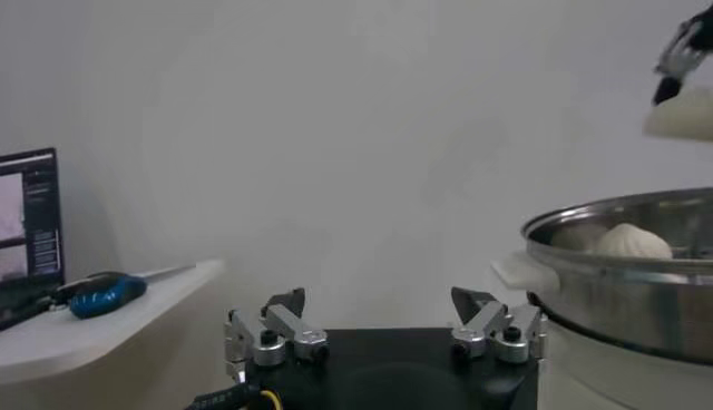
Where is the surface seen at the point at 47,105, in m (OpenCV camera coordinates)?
(-0.611, -0.201, 0.708)

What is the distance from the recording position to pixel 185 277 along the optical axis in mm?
535

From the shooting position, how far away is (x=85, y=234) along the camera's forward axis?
723mm

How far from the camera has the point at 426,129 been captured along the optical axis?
0.659m

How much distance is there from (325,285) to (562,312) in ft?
1.486

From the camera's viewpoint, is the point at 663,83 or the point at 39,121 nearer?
the point at 663,83

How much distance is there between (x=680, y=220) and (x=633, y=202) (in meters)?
0.053

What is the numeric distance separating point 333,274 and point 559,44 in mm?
575

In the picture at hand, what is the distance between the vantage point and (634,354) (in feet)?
0.886

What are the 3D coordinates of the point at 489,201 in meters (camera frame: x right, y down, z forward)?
(0.235, -0.013, 0.663)

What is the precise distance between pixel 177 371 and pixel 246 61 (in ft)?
2.055

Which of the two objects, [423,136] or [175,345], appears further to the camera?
[175,345]

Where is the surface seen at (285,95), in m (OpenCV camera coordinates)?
(-0.137, -0.208, 0.673)

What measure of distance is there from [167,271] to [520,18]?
73.0cm

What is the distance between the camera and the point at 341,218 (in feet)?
2.254

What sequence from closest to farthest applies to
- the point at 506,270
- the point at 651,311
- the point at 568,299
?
the point at 651,311 < the point at 568,299 < the point at 506,270

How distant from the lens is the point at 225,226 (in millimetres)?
704

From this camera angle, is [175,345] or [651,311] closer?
[651,311]

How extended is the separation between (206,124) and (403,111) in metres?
0.370

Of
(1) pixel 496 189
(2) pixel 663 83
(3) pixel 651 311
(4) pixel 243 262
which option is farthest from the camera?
(4) pixel 243 262

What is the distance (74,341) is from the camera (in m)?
0.337

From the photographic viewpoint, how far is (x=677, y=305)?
24.5cm

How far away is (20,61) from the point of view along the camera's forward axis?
70.4cm
